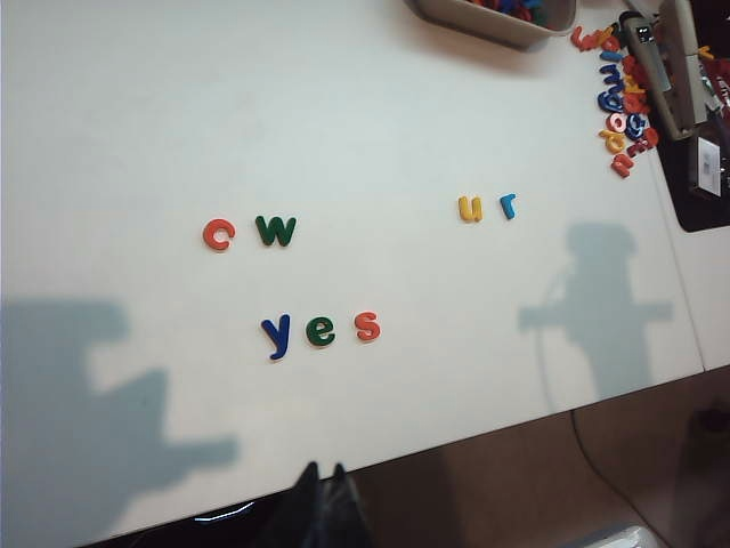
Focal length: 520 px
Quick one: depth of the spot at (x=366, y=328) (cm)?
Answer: approx. 44 centimetres
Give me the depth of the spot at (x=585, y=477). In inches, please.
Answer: approx. 56 inches
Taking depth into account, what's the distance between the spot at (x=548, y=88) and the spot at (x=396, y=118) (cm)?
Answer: approx. 20 centimetres
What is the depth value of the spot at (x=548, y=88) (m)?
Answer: approx. 0.58 metres
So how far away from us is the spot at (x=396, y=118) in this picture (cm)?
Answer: approx. 49 centimetres
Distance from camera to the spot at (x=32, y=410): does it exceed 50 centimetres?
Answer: nope
